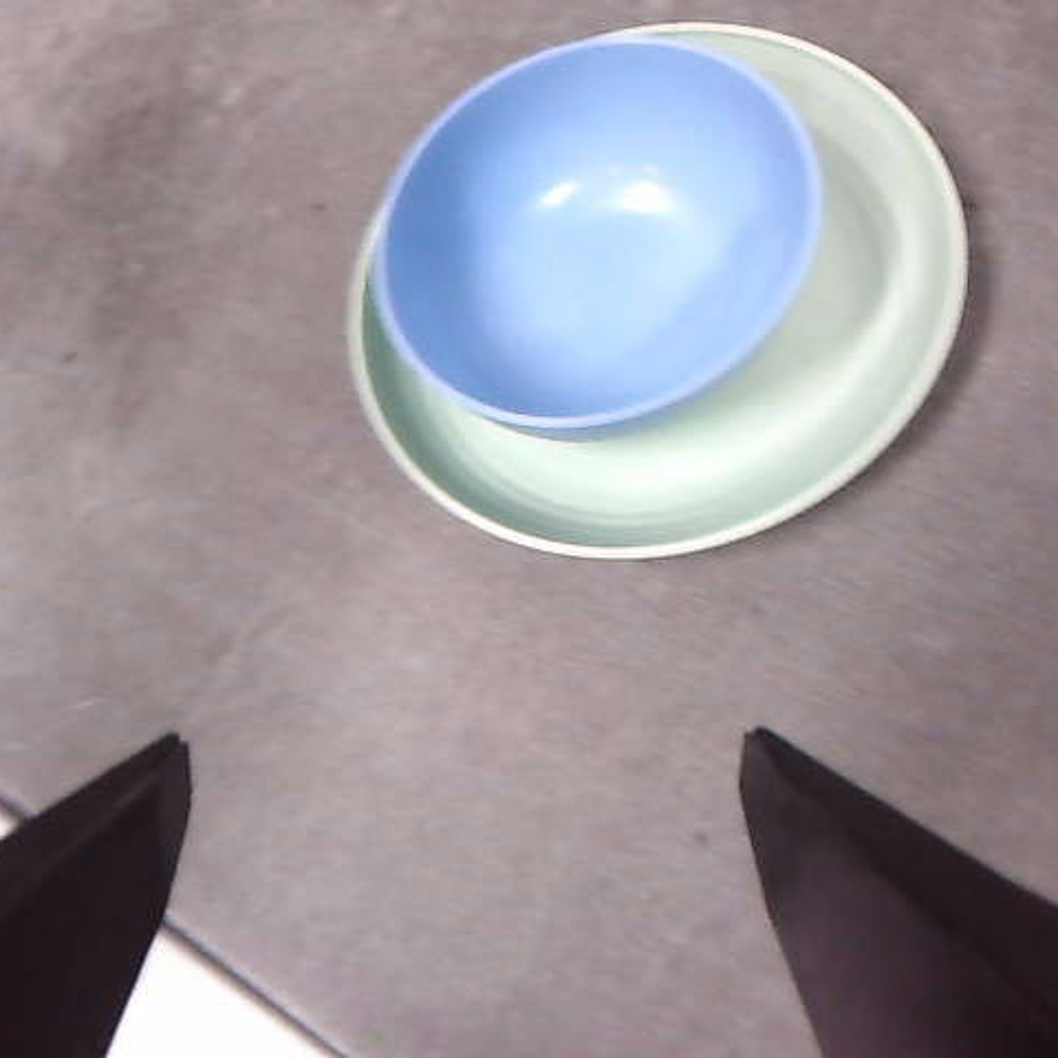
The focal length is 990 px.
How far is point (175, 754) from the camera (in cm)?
11.7
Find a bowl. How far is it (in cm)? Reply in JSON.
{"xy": [596, 234], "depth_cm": 37.7}
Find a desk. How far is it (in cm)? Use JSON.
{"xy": [7, 331], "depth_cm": 43.3}
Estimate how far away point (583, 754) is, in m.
0.31
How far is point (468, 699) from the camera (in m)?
0.33
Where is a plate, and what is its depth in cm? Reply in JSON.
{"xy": [847, 378], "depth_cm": 32.7}
